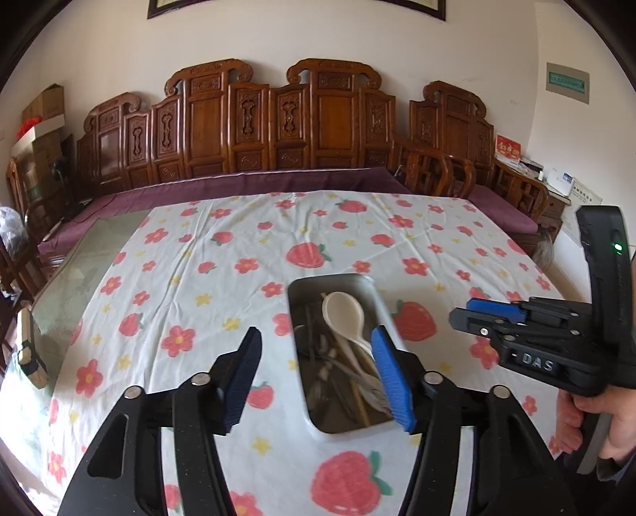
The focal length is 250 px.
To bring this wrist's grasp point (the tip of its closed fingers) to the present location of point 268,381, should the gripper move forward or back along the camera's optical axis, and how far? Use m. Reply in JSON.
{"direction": "forward", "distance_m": 0.141}

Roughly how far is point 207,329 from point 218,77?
1.322 meters

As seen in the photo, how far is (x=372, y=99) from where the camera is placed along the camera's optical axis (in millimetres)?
1088

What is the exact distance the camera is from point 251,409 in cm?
24.1

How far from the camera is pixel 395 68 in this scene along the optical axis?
1.009m

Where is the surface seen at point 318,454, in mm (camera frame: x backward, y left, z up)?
(-205, -1, -195)

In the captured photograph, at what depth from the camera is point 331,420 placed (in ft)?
0.773

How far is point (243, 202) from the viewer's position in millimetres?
638

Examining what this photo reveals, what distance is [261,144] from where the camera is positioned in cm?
114.5

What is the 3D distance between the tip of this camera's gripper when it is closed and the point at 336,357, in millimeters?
185

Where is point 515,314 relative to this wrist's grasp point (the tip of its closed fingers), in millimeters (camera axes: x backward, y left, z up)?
(-26, -170, -3)

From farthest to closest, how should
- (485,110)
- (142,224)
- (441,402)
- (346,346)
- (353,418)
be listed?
(485,110), (142,224), (346,346), (353,418), (441,402)

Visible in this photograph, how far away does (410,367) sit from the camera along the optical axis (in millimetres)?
92

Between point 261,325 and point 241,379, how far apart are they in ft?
0.828

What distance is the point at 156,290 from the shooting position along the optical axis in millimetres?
372

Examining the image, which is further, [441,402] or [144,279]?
[144,279]

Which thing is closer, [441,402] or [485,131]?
[441,402]

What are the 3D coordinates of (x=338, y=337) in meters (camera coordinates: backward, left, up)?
(-0.313, -0.027, -0.088)

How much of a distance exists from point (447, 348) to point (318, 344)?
19.0cm

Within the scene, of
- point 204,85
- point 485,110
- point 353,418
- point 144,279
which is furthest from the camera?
point 485,110

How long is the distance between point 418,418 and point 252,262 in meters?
0.409

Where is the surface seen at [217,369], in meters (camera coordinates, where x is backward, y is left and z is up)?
(-0.086, 0.040, -0.040)

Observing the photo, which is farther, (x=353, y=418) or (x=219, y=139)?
(x=219, y=139)

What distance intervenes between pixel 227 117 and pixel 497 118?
1.800 metres

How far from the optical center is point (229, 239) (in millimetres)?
496

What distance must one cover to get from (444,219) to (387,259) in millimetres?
300

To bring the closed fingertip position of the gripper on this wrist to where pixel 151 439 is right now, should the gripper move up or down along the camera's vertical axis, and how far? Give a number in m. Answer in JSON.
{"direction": "down", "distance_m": 0.024}
